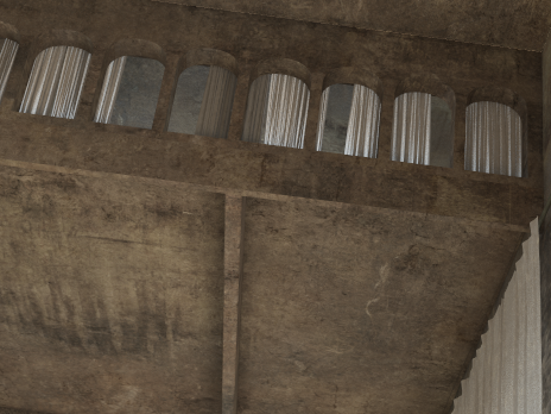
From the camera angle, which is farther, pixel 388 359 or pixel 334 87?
pixel 334 87

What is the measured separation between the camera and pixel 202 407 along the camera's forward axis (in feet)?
56.7

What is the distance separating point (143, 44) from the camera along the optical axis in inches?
526

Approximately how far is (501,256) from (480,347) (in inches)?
50.7

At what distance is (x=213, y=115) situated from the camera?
13.0 metres

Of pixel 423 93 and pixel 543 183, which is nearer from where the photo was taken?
pixel 543 183

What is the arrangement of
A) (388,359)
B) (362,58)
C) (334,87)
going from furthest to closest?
1. (334,87)
2. (388,359)
3. (362,58)

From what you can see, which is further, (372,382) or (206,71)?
(206,71)

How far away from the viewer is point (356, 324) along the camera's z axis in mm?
14810

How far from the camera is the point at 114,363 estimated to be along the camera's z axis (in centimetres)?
1645

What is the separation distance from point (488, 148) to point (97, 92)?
4.74 metres

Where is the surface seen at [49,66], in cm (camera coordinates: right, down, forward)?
(-275, -166, 1339)

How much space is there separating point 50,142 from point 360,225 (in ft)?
12.5

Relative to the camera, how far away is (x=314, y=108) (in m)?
12.8

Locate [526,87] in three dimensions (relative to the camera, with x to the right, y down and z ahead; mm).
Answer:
(3070, -1428, 13198)

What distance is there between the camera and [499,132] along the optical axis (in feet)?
43.3

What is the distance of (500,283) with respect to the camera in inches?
539

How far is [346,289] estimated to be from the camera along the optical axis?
14.2m

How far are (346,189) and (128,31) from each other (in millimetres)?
3455

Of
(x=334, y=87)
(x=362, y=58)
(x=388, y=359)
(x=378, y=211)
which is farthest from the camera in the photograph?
(x=334, y=87)

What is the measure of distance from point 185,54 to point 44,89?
68.8 inches

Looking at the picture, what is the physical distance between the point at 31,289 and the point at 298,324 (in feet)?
12.6

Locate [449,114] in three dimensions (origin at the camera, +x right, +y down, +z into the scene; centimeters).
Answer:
(283, -146, 1751)
